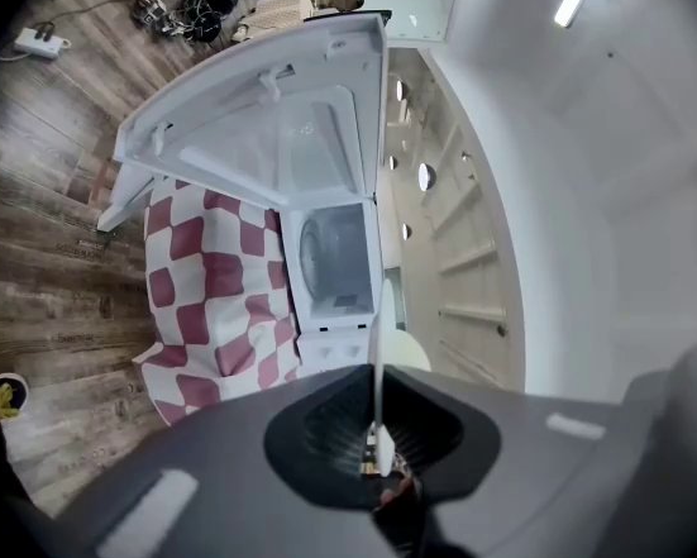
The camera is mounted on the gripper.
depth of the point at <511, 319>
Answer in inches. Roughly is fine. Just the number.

52

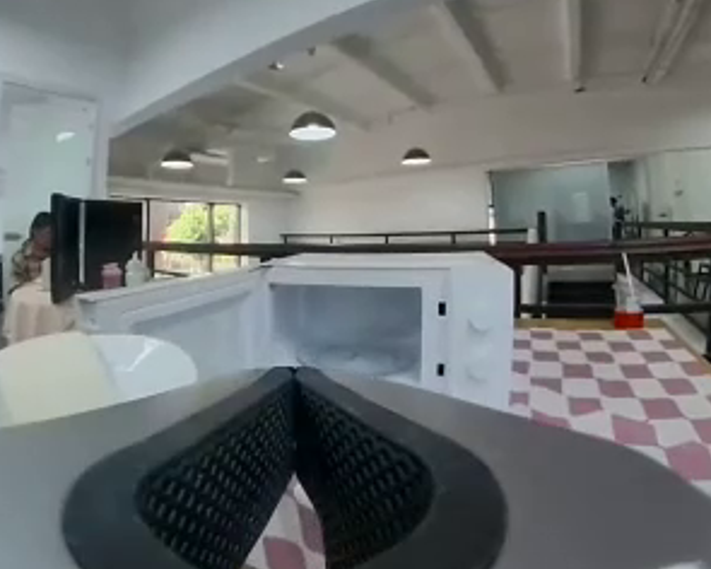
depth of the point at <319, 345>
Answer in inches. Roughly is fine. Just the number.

35

